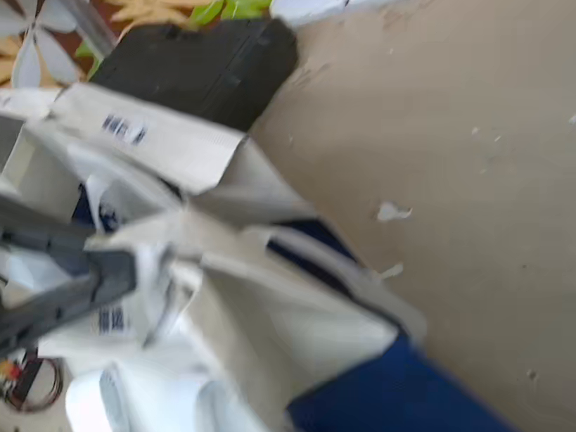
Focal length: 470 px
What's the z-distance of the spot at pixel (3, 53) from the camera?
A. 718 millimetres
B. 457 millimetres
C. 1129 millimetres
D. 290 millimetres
A. 718 millimetres
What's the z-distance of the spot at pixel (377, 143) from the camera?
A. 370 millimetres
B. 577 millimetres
B. 577 millimetres
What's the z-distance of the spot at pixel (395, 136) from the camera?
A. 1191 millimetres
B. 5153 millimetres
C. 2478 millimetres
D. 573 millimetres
D. 573 millimetres
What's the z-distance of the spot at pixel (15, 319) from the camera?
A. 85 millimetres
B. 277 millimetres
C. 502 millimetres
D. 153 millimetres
D. 153 millimetres
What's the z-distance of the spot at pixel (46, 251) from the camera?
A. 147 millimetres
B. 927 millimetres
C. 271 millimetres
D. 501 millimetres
A. 147 millimetres
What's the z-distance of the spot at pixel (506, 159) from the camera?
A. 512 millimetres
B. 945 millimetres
A. 512 millimetres
